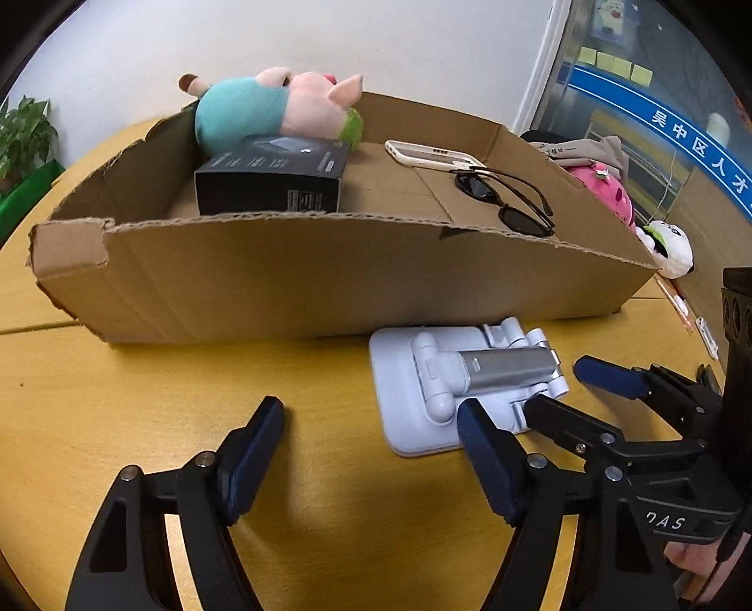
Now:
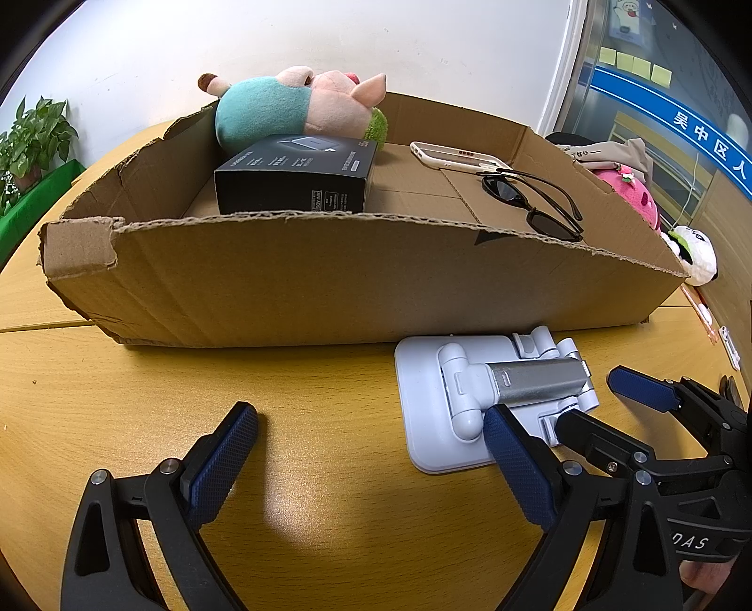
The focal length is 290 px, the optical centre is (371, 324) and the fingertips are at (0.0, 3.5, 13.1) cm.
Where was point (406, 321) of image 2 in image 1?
[379, 313]
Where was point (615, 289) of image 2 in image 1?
[583, 281]
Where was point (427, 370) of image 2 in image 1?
[400, 358]
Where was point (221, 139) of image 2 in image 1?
[200, 140]
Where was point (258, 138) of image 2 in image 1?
[237, 139]
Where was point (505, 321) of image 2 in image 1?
[475, 312]
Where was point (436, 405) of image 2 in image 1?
[410, 391]
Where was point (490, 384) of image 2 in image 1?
[461, 369]
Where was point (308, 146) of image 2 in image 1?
[285, 147]
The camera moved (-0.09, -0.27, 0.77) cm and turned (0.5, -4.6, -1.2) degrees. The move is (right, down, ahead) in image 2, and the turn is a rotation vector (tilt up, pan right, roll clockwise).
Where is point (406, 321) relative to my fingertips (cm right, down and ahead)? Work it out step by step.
Same point in image 1: (379, 313)
Lens distortion: small
With the camera's turn undone = (379, 313) rotated by (-0.5, 4.6, 1.2) degrees = (403, 316)
Parallax in y = 316 - 321 = -5 px, too small to triangulate
Estimated depth ≈ 12.1 cm
Right of the camera = (x - centre x) × depth / focal length = (406 - 371) × 12.1 / 290 = 1.5 cm
Down from the camera = (y - centre y) × depth / focal length = (321 - 324) × 12.1 / 290 = -0.1 cm
From the fingertips = (right, down, depth) - fingertips = (1.5, -0.1, 12.1) - (0.0, 3.5, 13.1) = (1.5, -3.6, -1.0) cm
Between the fingers? no
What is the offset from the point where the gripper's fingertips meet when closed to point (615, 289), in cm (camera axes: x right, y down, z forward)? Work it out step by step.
Same point in image 1: (583, 281)
Lens distortion: too large to triangulate
Estimated depth ≈ 11.7 cm
Right of the camera ≈ 13.5 cm
Down from the camera ≈ -1.9 cm
From the fingertips = (right, down, depth) - fingertips = (13.5, -1.9, 11.7) - (0.0, 3.5, 13.1) = (13.5, -5.4, -1.4) cm
Between the fingers? no
